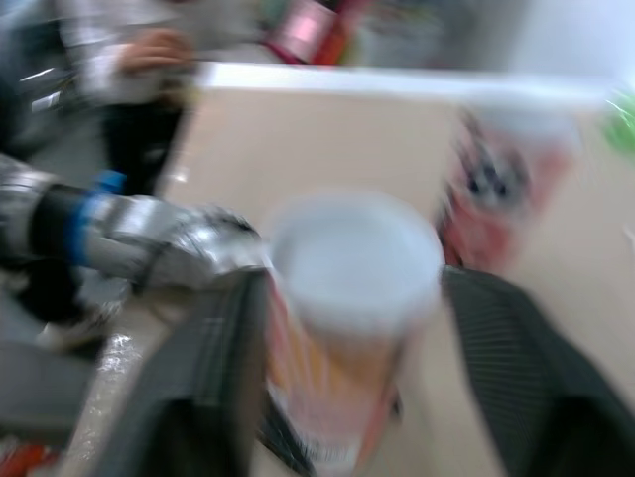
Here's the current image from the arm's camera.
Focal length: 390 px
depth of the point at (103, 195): 30 centimeters
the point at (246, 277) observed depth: 9 centimeters
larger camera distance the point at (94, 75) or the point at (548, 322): the point at (94, 75)
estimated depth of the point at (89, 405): 25 centimeters
